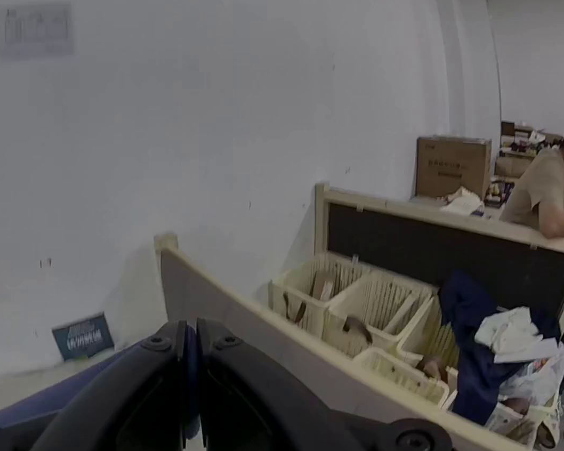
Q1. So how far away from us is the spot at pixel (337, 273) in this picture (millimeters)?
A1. 1344 millimeters, roughly.

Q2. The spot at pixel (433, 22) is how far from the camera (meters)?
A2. Looks like 2.602 meters.

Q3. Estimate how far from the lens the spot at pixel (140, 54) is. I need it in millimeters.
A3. Maybe 732 millimeters.

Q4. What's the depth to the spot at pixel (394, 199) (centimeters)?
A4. 231.9 centimeters from the camera.

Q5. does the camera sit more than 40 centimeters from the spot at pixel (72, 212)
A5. Yes.

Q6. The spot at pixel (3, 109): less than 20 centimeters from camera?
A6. No.

